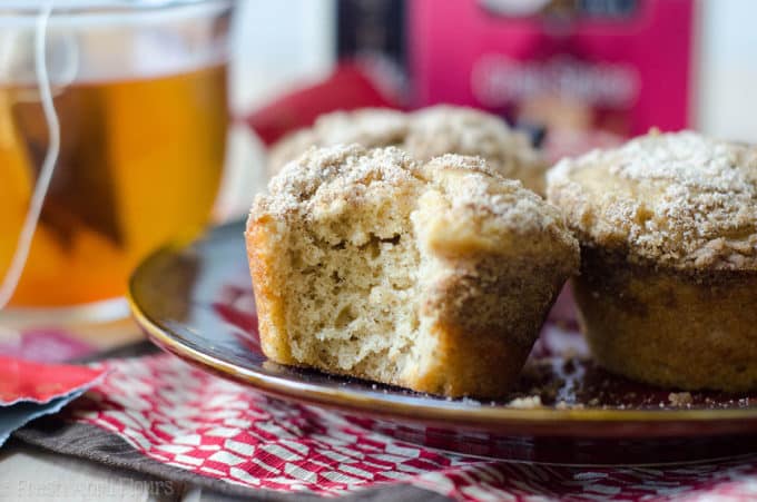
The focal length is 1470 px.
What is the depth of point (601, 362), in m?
0.351
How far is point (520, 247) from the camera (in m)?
0.304
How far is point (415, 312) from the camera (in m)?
0.313
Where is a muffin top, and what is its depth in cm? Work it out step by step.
Pixel: (424, 196)
Opposite edges: (275, 176), (576, 240)
Size in the image = sqrt((576 - 275)^2 + (240 - 176)^2) = 308 px
Physical size ≈ 6.6 cm
Depth = focal length * physical size / size in the image = 1470 * 6.6 / 308 = 31.5 cm
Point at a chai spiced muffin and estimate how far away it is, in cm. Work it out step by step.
Pixel: (404, 269)
Opposite edges: (248, 247), (560, 287)
Size in the image = sqrt((560 - 248)^2 + (287 - 247)^2) = 315 px
Physical size ≈ 6.7 cm
Depth = focal length * physical size / size in the image = 1470 * 6.7 / 315 = 31.3 cm
